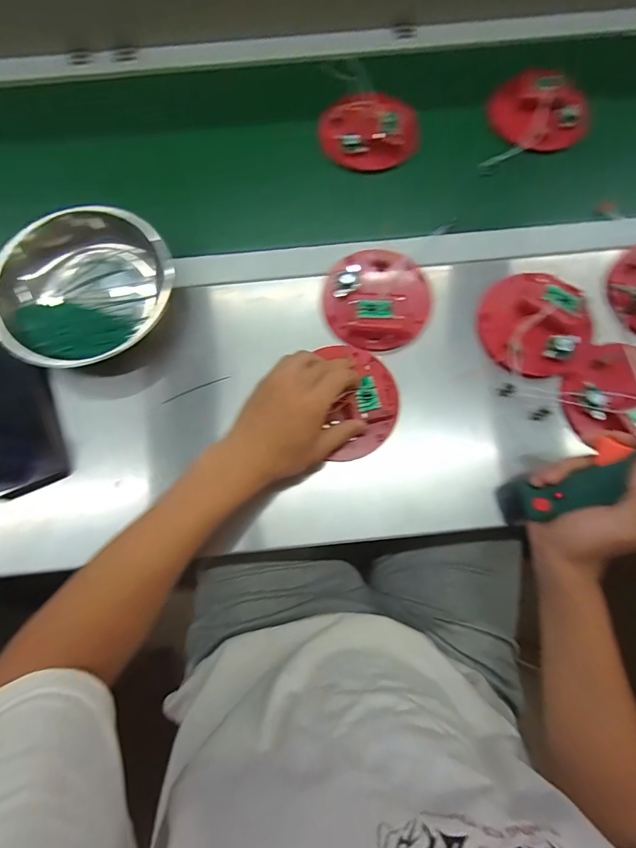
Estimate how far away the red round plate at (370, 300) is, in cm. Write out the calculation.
Endpoints: (321, 300), (432, 299)
Actual size ≈ 12.2 cm
Size in the image = sqrt((432 - 321)^2 + (300 - 299)^2) = 111 px
Focal length ≈ 400 px
Distance = focal length * actual size / size in the image = 400 * 12.2 / 111 = 44.0 cm
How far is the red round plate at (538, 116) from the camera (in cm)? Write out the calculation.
Endpoints: (487, 111), (589, 111)
Actual size ≈ 13.0 cm
Size in the image = 589 - 487 = 102 px
Distance = focal length * actual size / size in the image = 400 * 13.0 / 102 = 51.0 cm
